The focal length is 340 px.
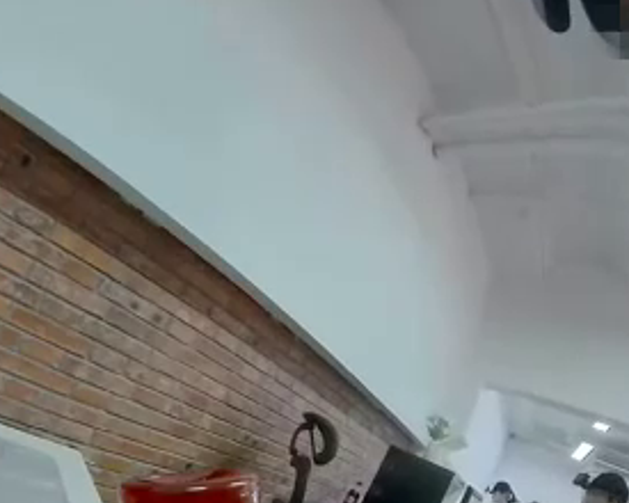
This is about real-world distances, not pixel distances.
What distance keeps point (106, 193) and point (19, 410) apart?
0.649 metres

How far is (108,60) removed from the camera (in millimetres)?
745

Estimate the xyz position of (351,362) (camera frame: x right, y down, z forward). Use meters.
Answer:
(0.178, 0.480, 1.533)

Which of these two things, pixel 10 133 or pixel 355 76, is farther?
pixel 355 76

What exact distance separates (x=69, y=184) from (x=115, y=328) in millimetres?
421

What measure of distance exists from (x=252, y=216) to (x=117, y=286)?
46.1 centimetres

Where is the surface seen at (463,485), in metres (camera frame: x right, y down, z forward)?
(0.851, 1.114, 1.559)

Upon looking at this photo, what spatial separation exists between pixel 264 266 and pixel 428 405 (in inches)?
73.80

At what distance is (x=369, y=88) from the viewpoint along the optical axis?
5.430 ft

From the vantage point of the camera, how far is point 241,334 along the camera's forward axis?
1.219 meters

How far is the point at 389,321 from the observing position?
1800mm

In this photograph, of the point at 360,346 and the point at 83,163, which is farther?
the point at 360,346

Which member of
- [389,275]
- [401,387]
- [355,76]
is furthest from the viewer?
[401,387]

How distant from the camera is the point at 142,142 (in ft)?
2.659

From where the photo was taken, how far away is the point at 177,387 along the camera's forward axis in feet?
3.269

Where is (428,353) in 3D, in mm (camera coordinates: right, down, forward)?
(758, 616, 2251)

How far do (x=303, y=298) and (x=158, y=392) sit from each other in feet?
1.993

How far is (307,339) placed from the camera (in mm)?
1367

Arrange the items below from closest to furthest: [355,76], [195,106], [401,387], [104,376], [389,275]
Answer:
[104,376], [195,106], [355,76], [389,275], [401,387]

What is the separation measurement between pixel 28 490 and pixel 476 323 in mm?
3374

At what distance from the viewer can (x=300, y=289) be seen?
1260 mm

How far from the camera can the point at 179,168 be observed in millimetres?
891

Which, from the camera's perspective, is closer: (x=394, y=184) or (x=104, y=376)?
(x=104, y=376)
